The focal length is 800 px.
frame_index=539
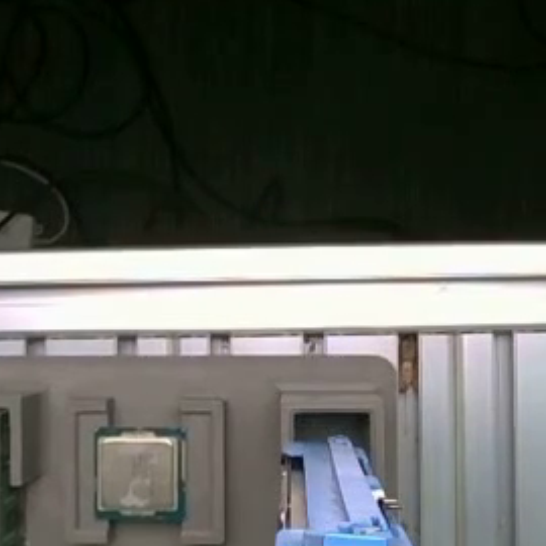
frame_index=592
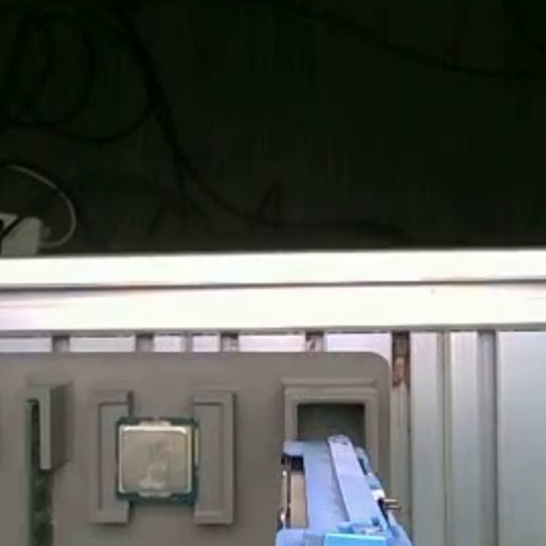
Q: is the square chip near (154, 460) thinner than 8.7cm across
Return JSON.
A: {"value": true}
